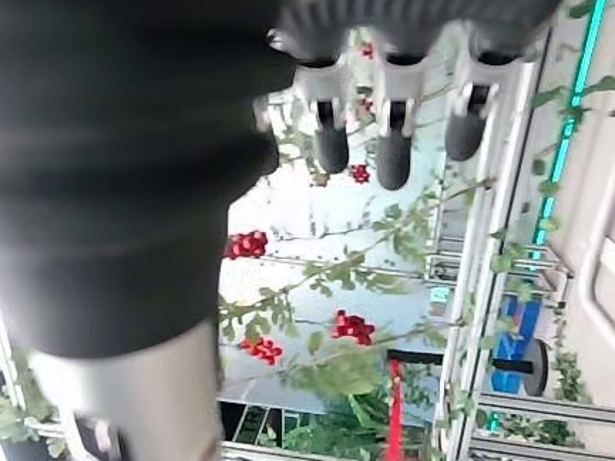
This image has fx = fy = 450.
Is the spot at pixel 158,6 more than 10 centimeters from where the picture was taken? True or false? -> False.
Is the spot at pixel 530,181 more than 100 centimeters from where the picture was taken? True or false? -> False.
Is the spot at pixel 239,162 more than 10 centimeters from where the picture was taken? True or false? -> False.
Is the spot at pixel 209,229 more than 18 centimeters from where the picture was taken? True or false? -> False.
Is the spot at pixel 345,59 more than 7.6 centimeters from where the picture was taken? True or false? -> True.
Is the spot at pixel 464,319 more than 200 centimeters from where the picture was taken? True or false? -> False.
